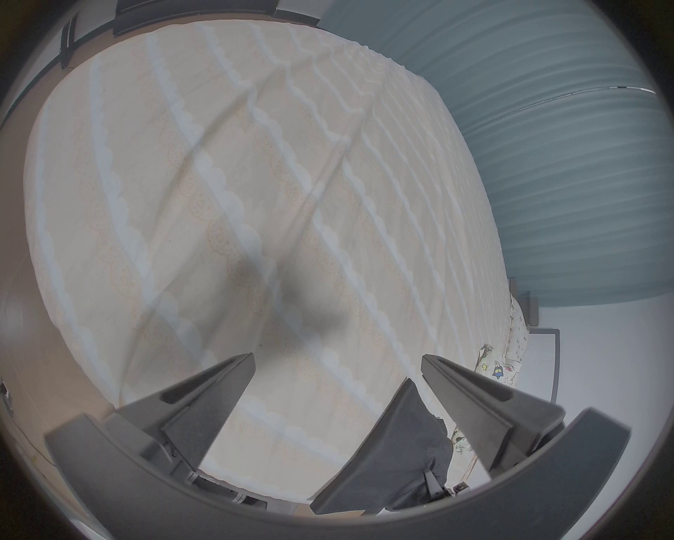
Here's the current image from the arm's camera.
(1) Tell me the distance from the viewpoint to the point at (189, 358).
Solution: 0.097 m.
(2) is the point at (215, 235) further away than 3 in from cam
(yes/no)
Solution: Yes.
